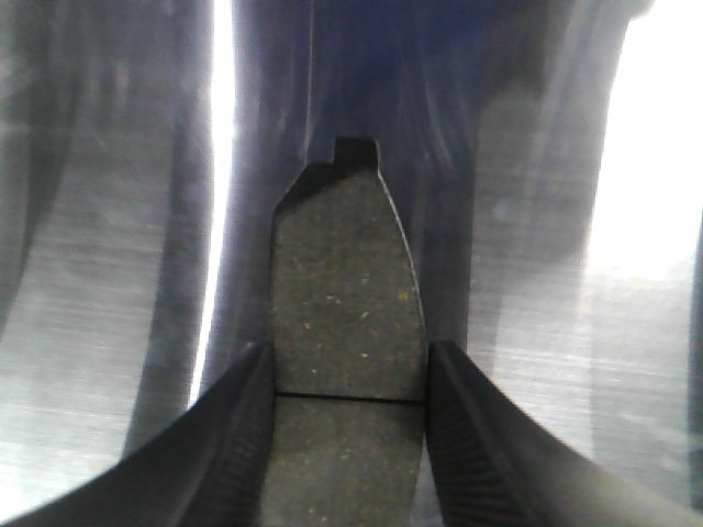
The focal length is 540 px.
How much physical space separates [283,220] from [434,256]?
121 mm

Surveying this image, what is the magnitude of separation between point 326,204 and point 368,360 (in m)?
0.035

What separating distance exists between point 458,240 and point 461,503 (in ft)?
0.486

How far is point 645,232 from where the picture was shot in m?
0.223

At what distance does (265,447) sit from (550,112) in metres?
0.180

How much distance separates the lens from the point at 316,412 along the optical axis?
11.3 cm

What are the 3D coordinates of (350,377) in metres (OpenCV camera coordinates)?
(0.000, 0.028, 0.114)

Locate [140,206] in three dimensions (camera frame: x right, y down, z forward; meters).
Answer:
(-0.092, -0.017, 0.236)

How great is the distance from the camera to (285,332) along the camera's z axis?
0.380 feet

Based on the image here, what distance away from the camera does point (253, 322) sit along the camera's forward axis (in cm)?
23.9

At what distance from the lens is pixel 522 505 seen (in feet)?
0.203

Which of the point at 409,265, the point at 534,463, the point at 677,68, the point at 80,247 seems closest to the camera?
the point at 534,463

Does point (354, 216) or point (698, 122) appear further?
point (698, 122)

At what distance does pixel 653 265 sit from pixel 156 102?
21.9 cm

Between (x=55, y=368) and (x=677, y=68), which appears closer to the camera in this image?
(x=677, y=68)

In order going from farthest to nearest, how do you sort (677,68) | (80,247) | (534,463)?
(80,247), (677,68), (534,463)

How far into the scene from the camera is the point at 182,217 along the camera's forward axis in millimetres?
236

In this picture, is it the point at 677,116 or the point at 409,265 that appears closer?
the point at 409,265

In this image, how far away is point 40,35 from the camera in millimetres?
231

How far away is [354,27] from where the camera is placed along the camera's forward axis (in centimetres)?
22.5

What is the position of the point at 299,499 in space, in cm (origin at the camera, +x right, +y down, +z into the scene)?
(-1.1, 5.2, 11.2)

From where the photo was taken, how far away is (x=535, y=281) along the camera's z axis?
227mm

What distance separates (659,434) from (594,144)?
124 mm
